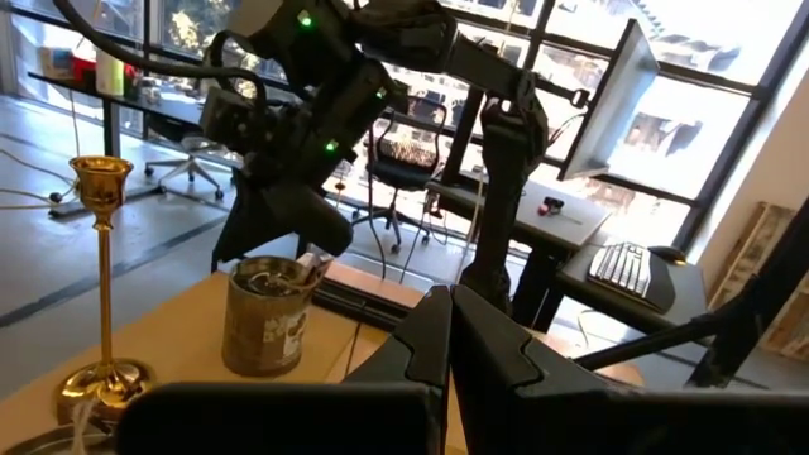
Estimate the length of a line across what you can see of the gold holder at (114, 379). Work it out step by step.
Physical span ≈ 15.9 cm
Edges: (104, 157), (104, 418)
Span in pixels = 418 - 157 = 261 px
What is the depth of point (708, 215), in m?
3.162
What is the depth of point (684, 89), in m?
3.067
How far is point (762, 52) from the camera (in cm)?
285.3
